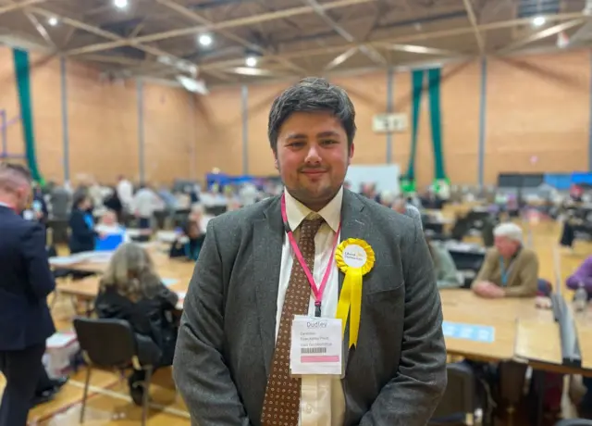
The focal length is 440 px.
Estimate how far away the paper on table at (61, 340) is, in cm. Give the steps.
Edge pixels: (46, 340), (76, 340)
True size ≈ 22.8 cm
Size in the image = 76 - 46 = 30 px
Distance from the camera = focal length · true size / size in the image = 440 · 22.8 / 30 = 334.4 cm
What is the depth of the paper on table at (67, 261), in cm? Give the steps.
Edge pixels: (49, 262), (82, 259)
True size ≈ 32.9 cm
Size in the image = √((82 - 49)² + (262 - 259)²) = 33 px
Distance from the camera = focal length · true size / size in the image = 440 · 32.9 / 33 = 438.7 cm
